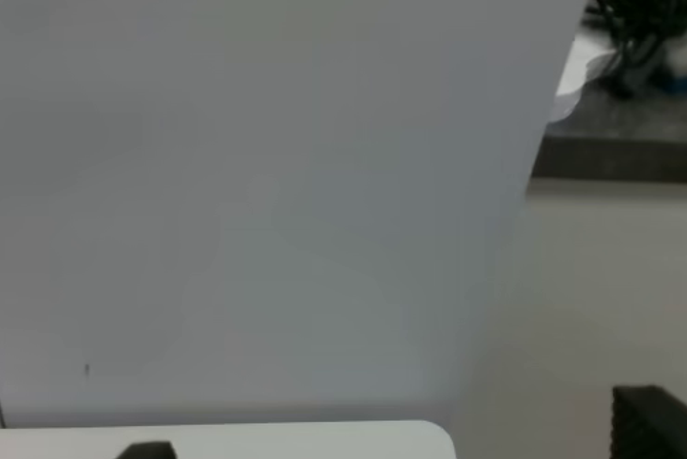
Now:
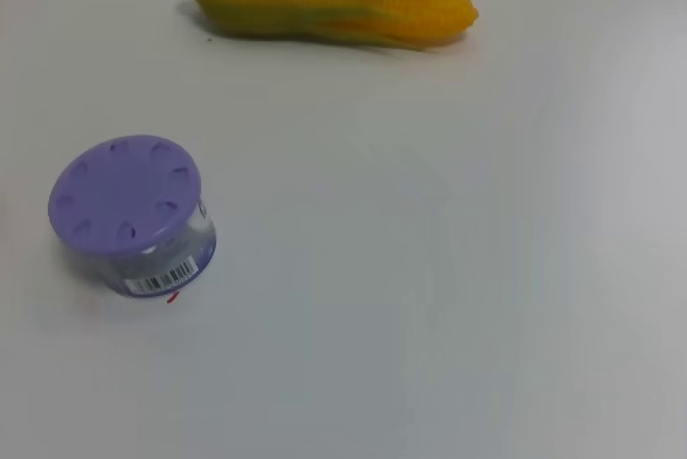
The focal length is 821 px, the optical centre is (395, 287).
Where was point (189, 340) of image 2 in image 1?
out of view
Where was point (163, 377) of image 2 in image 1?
out of view
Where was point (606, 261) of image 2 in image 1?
out of view
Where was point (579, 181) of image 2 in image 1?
out of view
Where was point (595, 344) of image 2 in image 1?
out of view
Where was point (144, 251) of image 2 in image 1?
out of view
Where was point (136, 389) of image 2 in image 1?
out of view
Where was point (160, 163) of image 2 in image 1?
out of view
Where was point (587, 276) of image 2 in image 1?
out of view
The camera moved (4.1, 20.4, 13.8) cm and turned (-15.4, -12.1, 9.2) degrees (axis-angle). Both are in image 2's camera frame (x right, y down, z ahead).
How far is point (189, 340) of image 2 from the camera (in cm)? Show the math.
Same point in image 1: out of view, so can't triangulate
Estimated depth ≈ 42.8 cm
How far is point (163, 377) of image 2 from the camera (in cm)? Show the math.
Same point in image 1: out of view, so can't triangulate
Estimated depth ≈ 41.6 cm
